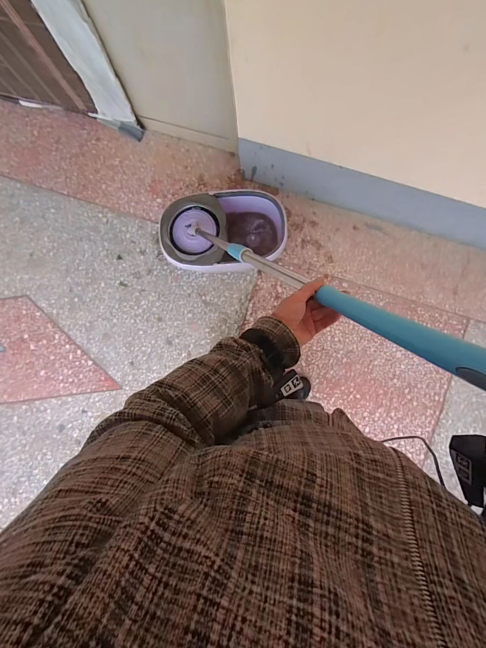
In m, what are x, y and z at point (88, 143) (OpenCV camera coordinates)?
(-0.657, -0.767, 1.362)

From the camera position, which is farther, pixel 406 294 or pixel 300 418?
pixel 406 294

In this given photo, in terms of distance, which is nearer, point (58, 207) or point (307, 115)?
point (307, 115)

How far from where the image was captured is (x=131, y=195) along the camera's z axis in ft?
4.422

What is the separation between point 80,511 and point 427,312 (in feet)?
4.623

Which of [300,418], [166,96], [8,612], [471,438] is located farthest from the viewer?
[166,96]

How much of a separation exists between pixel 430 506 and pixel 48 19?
4.550ft

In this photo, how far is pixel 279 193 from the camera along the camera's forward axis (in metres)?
1.332

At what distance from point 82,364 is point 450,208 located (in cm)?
156.9

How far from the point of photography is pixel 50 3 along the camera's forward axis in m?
0.868

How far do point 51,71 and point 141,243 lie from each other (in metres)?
0.641

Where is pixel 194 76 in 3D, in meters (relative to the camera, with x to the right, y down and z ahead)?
(-0.149, -0.766, 0.991)

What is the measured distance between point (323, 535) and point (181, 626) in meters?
0.091

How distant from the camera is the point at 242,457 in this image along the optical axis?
0.696ft

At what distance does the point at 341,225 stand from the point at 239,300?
0.522 meters

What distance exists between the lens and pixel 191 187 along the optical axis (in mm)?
1348

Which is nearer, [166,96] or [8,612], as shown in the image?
[8,612]

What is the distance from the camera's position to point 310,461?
0.215 metres

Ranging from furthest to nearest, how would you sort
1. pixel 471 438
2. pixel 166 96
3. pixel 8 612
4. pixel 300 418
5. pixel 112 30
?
1. pixel 166 96
2. pixel 112 30
3. pixel 300 418
4. pixel 471 438
5. pixel 8 612

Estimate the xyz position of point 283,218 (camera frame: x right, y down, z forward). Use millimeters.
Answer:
(138, -364, 1103)

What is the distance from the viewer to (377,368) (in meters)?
1.307

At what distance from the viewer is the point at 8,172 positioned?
1.375 meters

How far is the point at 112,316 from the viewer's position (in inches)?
52.43
